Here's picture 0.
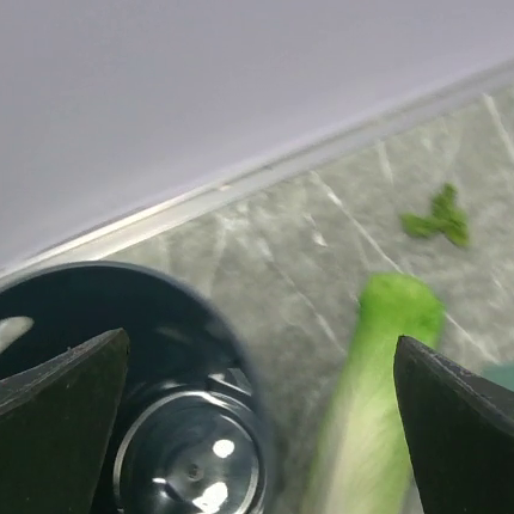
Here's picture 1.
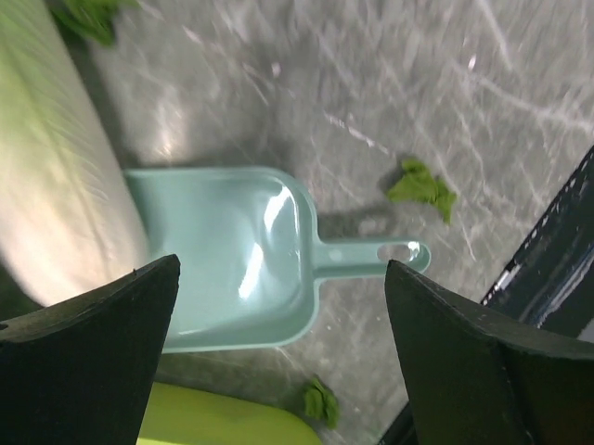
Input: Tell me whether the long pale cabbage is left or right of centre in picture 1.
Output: Left.
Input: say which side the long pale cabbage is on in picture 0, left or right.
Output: Right.
